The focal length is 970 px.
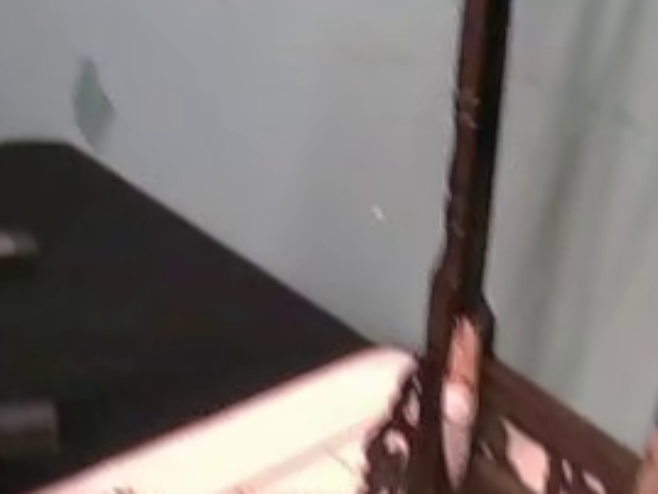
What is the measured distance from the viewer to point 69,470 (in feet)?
1.498

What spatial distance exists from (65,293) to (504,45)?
1.274ft

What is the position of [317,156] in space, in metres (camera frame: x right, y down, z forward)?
(-0.005, -0.052, 0.562)

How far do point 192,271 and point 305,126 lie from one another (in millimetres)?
128

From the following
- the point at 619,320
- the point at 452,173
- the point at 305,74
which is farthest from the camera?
the point at 305,74

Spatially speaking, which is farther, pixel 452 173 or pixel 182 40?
pixel 182 40

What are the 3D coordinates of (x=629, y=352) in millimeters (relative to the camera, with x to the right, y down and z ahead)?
(135, 47, 422)

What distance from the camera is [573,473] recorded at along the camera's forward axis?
32.5cm

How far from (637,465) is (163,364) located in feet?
0.983

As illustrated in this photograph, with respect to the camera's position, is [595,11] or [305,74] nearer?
[595,11]

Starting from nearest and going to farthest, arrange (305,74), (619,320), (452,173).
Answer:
(452,173), (619,320), (305,74)

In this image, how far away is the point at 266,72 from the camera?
22.72 inches

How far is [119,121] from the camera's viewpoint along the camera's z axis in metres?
0.739

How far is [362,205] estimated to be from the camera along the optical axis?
0.542 meters

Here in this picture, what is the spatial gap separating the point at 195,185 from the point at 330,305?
14.9 cm

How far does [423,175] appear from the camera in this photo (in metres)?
0.498

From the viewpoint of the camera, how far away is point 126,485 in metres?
0.445

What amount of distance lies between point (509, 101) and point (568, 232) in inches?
2.56

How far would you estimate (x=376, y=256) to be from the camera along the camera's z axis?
1.785ft

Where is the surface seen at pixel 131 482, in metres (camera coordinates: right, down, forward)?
(-0.090, 0.108, 0.447)

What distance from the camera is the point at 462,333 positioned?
0.329 m

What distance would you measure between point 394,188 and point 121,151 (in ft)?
0.987
